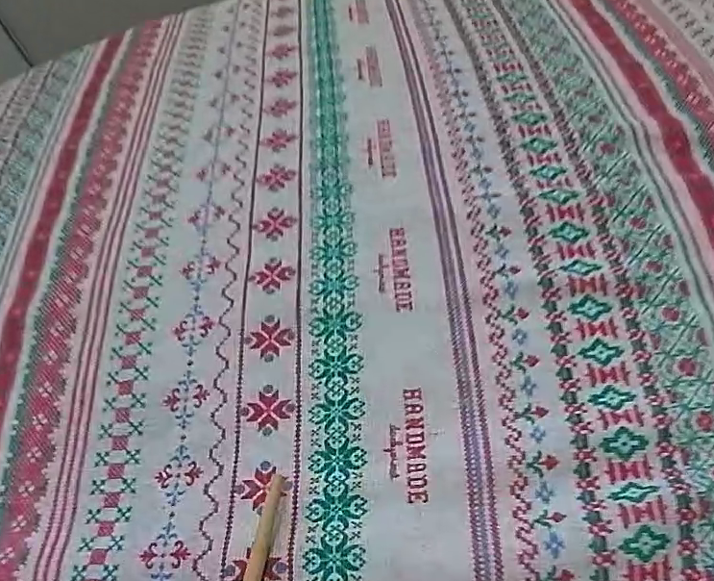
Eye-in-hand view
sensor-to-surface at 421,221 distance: 23.8 cm
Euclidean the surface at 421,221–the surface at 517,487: 11.3 cm
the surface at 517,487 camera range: 16.8 cm
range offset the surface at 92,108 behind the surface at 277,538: 17.5 cm
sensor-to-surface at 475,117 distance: 27.1 cm
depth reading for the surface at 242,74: 32.7 cm
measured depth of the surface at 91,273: 25.3 cm
